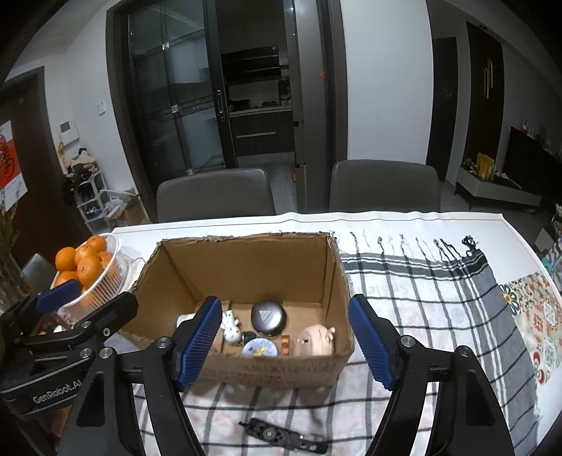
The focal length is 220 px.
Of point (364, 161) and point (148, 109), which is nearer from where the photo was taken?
point (364, 161)

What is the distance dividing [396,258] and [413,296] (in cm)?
10.0

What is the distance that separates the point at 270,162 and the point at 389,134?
2107 mm

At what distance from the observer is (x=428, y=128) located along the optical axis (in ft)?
3.390

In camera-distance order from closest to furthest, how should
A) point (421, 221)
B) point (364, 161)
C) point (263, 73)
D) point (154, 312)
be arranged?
point (154, 312) < point (421, 221) < point (364, 161) < point (263, 73)

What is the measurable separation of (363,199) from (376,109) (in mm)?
865

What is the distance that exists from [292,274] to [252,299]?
0.294 ft

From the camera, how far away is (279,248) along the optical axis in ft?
0.867

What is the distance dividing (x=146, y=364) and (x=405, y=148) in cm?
152.6

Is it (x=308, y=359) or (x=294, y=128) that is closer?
(x=308, y=359)

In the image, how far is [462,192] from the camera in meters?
1.888

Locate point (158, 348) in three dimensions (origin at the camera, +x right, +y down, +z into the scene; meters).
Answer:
(-0.052, 0.044, 0.071)

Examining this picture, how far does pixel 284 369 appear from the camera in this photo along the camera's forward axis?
16.1cm

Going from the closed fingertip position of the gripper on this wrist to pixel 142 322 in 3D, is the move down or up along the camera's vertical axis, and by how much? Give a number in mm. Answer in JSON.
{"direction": "down", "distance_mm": 59}

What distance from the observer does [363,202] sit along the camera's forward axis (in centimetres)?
56.5

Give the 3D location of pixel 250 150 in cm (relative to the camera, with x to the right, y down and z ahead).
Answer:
(-50.5, -137.6, 304.5)

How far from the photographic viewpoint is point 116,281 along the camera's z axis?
379 mm

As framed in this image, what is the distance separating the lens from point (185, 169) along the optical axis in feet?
4.687

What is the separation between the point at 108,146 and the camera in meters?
1.125

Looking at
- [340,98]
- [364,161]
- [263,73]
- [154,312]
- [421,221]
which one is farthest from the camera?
[263,73]

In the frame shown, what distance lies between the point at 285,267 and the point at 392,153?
129.1 centimetres

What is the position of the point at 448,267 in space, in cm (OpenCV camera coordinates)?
(35.5, 5.5, 36.8)

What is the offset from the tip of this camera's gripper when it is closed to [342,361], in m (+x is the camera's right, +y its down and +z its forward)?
(0.047, 0.061, 0.023)

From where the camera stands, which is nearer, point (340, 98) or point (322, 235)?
point (322, 235)

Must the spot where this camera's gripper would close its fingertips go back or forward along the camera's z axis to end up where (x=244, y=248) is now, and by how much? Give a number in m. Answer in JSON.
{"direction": "forward", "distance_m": 0.137}

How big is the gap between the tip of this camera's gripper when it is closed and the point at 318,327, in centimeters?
13.1

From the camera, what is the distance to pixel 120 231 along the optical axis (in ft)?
1.941
